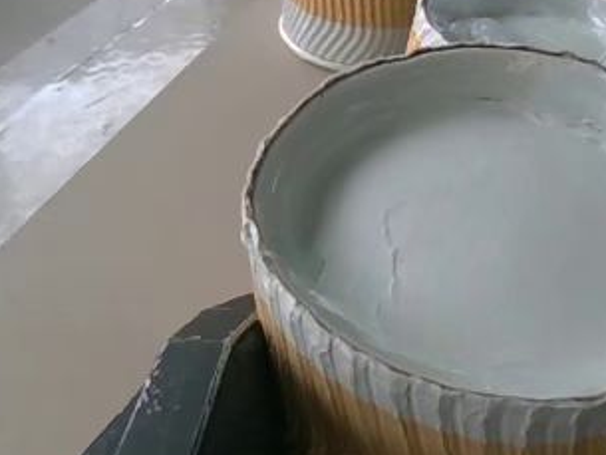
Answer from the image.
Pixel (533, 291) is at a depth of 8.0cm.
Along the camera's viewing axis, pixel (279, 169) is 9.1cm out.
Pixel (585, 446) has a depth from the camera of 6.9cm.
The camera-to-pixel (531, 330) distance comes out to 7.5cm.
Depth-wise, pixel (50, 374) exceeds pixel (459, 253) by 10.2cm.
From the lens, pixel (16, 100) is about 27.6cm away.
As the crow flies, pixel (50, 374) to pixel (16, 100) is 12.3cm.
